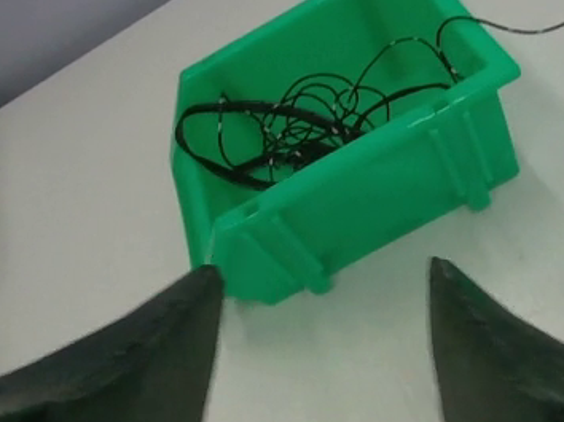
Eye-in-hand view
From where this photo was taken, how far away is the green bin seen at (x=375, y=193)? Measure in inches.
Approximately 11.1 in.
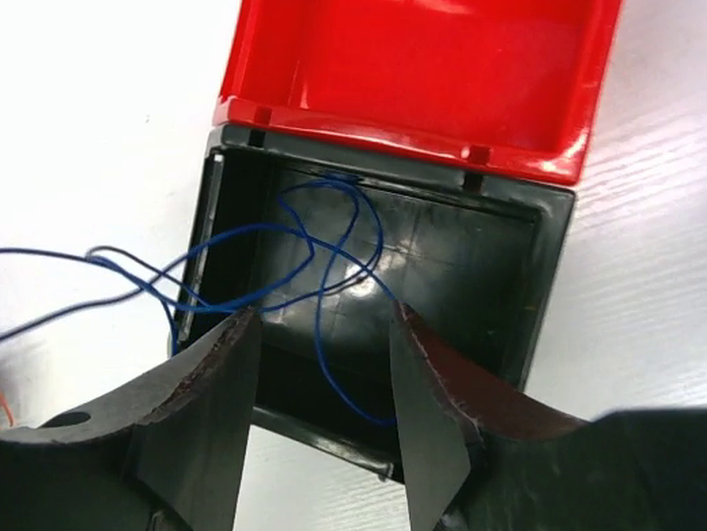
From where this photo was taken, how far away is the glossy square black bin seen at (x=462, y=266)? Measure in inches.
Approximately 10.5 in.
